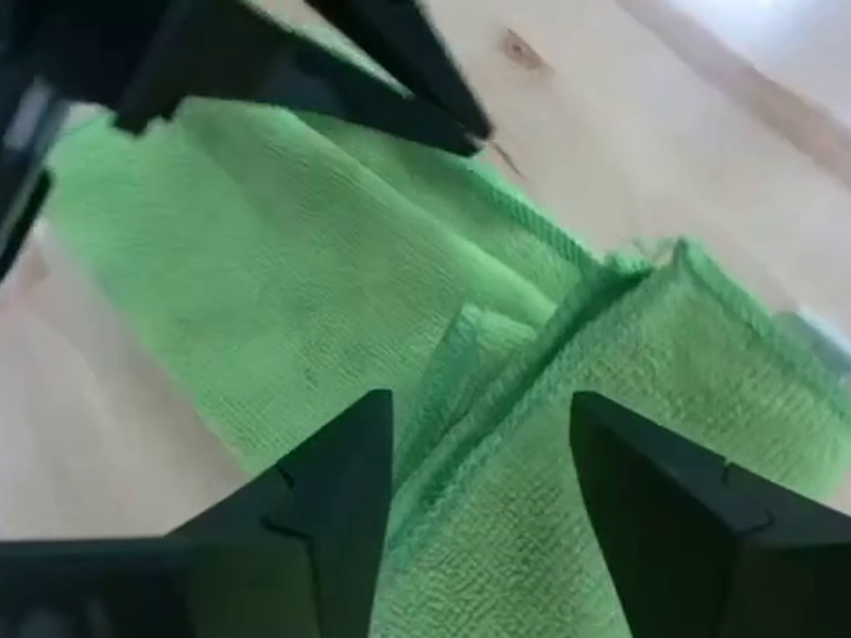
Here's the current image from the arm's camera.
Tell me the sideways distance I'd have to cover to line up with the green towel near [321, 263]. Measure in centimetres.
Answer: left by 4.6
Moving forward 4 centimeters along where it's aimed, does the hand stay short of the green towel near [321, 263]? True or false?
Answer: True
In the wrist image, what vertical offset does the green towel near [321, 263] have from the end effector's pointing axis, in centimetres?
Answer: up by 1.1
